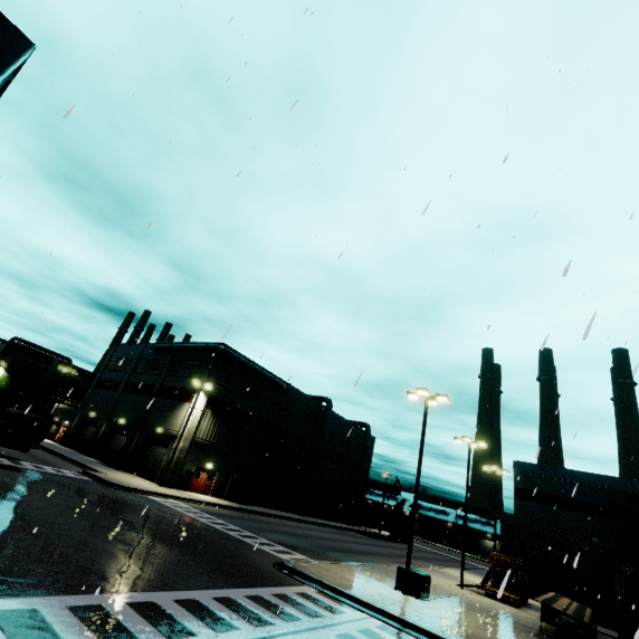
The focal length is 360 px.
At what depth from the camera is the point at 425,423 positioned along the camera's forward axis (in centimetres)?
2092

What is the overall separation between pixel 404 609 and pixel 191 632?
33.8 ft

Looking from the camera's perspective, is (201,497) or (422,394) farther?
(201,497)

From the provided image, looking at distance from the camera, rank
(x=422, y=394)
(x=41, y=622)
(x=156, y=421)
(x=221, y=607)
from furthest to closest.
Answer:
(x=156, y=421)
(x=422, y=394)
(x=221, y=607)
(x=41, y=622)

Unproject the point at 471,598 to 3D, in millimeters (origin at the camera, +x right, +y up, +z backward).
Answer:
(9349, -17247, -22682)

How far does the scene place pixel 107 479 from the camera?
27220mm

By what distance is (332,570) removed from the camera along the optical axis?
18.4 meters

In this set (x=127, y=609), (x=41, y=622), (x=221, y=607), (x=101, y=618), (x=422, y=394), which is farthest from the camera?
(x=422, y=394)

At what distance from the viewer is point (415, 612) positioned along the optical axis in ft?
48.6

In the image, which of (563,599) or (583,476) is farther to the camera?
(583,476)

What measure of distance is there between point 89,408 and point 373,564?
42.8 metres

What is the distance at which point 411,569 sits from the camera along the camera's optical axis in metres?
18.7

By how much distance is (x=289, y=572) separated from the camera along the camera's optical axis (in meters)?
16.2

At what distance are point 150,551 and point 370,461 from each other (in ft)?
189

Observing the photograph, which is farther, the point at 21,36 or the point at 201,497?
the point at 201,497

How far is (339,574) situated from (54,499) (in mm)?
14037

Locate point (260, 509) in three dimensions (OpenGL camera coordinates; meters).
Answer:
(-6.46, -20.92, -39.53)

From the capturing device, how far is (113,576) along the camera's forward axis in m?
10.0

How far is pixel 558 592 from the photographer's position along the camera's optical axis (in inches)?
1204

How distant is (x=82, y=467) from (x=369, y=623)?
98.7ft

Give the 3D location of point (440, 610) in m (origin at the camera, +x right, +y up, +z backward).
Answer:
(5.44, -13.19, -16.61)

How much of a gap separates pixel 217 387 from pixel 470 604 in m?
28.4

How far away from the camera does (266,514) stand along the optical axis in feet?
124
